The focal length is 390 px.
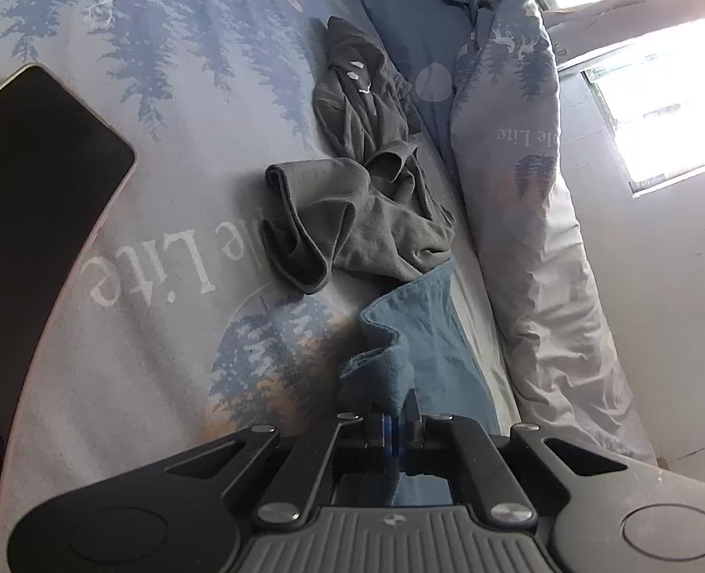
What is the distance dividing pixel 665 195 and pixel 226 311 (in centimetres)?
140.4

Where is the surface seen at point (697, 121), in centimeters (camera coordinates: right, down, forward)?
(120.7, -61.9, 91.4)

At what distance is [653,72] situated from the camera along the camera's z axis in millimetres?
945

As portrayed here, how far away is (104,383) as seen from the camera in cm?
11.9

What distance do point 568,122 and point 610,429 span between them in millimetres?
949

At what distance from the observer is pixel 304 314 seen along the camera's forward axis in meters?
0.230

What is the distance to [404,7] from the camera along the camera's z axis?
722 millimetres

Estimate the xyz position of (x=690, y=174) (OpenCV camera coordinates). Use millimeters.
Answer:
(1129, -403, 935)

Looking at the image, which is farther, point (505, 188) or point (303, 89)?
point (505, 188)

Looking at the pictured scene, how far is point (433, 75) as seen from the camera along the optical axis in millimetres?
741

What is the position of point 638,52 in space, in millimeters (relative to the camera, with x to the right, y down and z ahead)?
(936, -818, 897)

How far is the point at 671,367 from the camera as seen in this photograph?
3.579ft

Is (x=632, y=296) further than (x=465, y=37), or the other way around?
(x=632, y=296)

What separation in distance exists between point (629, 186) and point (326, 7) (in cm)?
110.4

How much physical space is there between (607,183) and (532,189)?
708 mm

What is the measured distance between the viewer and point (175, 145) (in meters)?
0.182

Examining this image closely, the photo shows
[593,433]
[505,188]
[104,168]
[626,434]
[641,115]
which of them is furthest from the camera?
[641,115]

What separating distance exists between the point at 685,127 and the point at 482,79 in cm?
100.3

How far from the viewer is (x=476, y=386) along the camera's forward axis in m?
0.410

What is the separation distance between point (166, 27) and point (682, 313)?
155.9cm

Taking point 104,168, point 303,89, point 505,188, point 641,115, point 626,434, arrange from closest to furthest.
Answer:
point 104,168 < point 303,89 < point 505,188 < point 626,434 < point 641,115

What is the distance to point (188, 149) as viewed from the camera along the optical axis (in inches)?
7.46

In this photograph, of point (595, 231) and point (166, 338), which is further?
point (595, 231)
